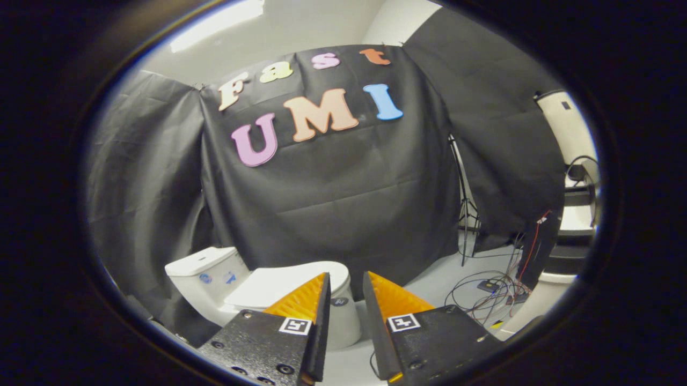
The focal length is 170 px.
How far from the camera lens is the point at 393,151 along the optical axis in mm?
800

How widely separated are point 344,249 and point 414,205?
41.8 centimetres

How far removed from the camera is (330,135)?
80.9 centimetres

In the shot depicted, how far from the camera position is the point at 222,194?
2.688 ft

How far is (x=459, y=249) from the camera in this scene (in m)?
0.899

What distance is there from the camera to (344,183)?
0.805 m

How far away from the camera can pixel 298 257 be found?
808mm

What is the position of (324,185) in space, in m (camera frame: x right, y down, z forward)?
(-0.110, -0.061, 0.807)

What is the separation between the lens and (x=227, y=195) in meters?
0.822

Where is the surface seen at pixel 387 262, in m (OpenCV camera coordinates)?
(0.200, 0.393, 0.816)

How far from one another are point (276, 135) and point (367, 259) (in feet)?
2.889

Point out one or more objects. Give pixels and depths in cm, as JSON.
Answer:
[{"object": "floor", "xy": [440, 279], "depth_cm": 64.4}]

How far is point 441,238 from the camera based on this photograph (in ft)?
2.959

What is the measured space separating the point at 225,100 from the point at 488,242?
2.214 m

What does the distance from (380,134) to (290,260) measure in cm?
87.3
